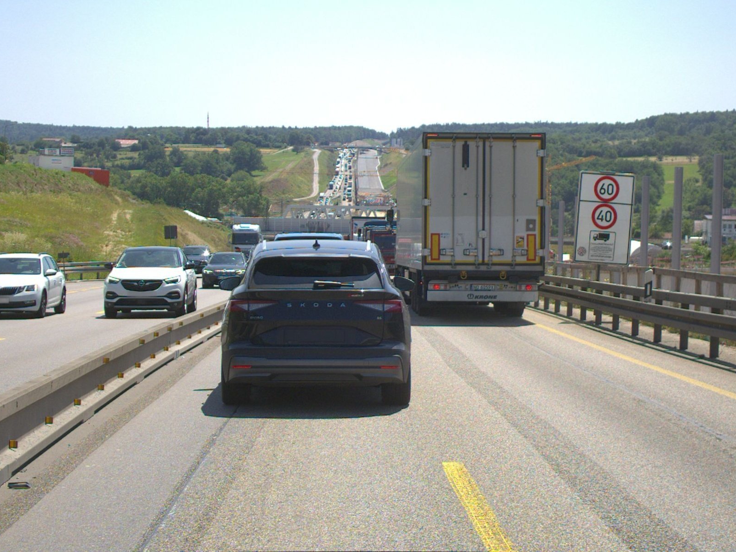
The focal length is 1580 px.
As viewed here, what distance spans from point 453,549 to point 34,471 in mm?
3749

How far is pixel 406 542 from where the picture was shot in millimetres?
8262

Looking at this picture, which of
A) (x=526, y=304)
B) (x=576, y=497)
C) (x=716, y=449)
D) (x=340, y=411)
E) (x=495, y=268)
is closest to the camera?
(x=576, y=497)

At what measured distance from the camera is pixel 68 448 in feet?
38.9

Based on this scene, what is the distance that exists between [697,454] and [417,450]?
2.11 meters

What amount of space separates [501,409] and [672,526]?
627cm

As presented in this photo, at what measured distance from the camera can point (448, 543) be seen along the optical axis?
27.0 ft

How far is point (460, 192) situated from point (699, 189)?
635 inches

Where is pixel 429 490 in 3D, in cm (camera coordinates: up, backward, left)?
(-136, -1010, -40)

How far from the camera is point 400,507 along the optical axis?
9389 mm

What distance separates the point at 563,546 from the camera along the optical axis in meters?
8.19

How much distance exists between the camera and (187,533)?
331 inches

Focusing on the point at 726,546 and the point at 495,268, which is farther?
the point at 495,268

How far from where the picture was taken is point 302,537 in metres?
8.39

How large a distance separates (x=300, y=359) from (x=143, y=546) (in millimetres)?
5973

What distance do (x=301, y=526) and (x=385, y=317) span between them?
5488 millimetres

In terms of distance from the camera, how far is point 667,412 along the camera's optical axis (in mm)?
15071

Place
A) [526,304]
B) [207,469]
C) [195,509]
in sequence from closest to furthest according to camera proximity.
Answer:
[195,509]
[207,469]
[526,304]

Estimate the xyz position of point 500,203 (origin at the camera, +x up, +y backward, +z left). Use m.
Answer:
(1.51, -32.92, -2.76)

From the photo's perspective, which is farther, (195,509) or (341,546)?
(195,509)

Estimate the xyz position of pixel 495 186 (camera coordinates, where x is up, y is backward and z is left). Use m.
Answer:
(1.85, -32.91, -2.66)

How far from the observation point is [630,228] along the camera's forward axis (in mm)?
34608

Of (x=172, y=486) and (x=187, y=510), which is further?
(x=172, y=486)
